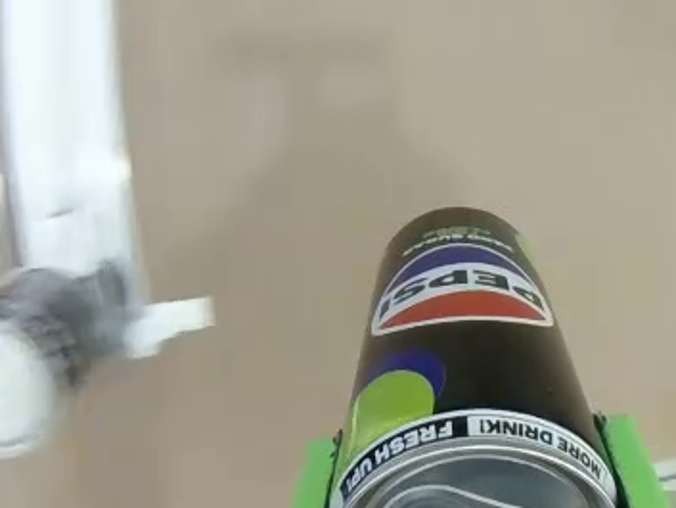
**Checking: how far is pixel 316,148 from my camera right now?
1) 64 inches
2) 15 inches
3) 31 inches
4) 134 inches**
2

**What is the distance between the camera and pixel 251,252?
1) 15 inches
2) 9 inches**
1

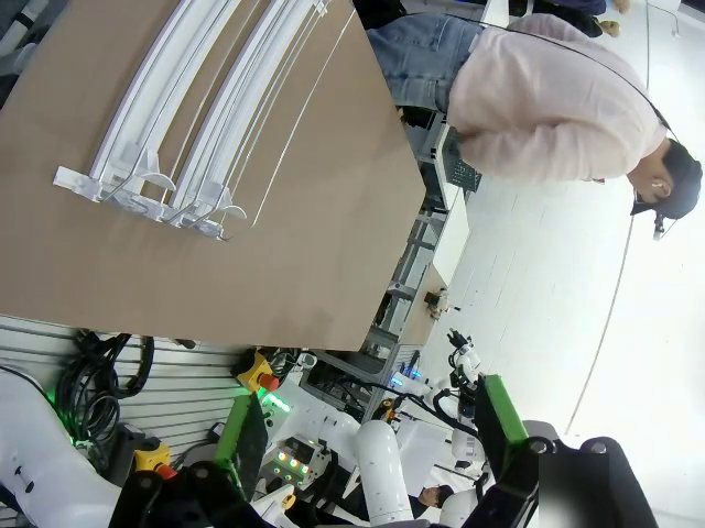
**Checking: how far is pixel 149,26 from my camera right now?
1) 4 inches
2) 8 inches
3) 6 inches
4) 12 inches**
4

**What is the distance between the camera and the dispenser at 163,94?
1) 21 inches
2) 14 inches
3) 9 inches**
2

